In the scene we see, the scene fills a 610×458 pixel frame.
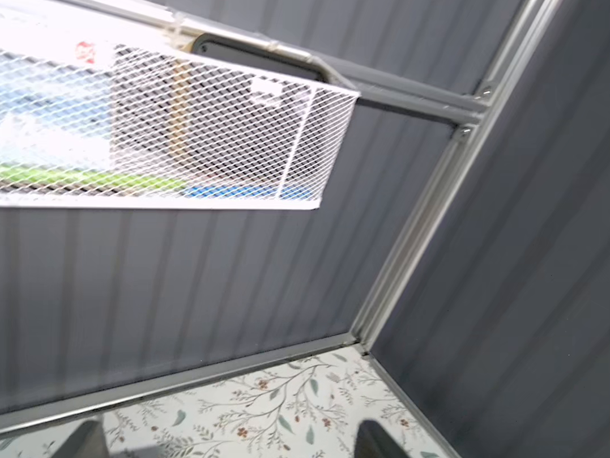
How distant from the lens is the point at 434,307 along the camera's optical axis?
74.9 cm

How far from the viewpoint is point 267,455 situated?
529 mm

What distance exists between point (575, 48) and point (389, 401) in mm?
560

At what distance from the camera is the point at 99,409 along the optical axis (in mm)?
477

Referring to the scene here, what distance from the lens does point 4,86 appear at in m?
0.216

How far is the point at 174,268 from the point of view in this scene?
480mm

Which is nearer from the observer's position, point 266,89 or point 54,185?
point 54,185

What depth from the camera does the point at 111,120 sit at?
264mm

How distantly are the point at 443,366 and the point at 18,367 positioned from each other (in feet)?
2.212

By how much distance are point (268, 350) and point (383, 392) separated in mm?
210

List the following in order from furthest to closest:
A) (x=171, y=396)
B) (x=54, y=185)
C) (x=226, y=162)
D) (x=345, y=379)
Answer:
(x=345, y=379) → (x=171, y=396) → (x=226, y=162) → (x=54, y=185)

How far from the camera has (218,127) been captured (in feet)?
0.994

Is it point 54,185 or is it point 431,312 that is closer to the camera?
point 54,185

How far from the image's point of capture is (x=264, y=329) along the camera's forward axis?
0.668 metres

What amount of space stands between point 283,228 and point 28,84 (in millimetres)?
382

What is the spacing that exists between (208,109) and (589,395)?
0.614 metres

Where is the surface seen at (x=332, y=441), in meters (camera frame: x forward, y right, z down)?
(0.593, 0.034, 0.295)

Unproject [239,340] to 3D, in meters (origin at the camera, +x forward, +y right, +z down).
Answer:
(0.645, -0.116, 0.178)

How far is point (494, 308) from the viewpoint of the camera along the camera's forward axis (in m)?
0.677

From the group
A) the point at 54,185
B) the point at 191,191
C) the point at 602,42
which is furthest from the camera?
the point at 602,42

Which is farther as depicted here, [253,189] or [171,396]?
[171,396]

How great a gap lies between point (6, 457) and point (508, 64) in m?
0.827

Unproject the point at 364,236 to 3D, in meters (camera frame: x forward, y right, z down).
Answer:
(0.696, 0.095, 0.011)
